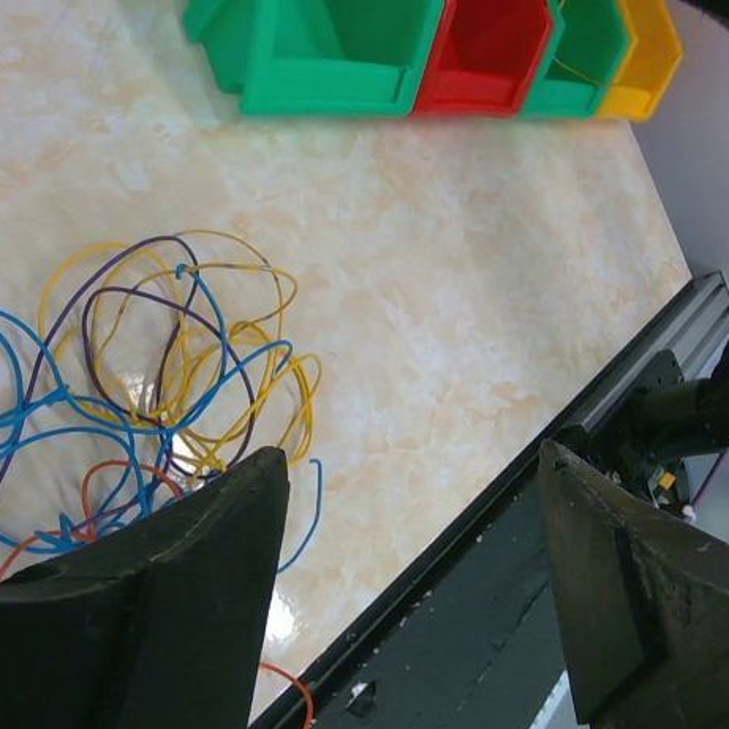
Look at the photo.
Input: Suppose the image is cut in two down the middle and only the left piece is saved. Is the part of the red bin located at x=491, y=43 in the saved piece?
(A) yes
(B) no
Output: B
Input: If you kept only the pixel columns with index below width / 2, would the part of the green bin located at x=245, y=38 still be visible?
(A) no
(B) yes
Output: B
